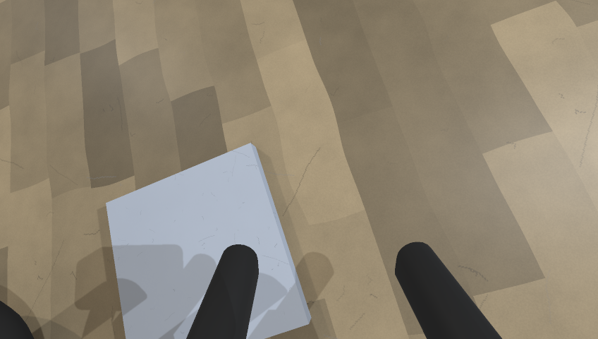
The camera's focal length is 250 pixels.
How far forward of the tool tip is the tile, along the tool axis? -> about 5.5 cm
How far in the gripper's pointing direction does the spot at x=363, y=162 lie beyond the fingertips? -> about 7.2 cm
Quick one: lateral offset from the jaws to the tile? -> left by 7.7 cm
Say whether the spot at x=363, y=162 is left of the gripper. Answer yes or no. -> no
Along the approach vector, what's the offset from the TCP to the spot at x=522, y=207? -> about 4.4 cm
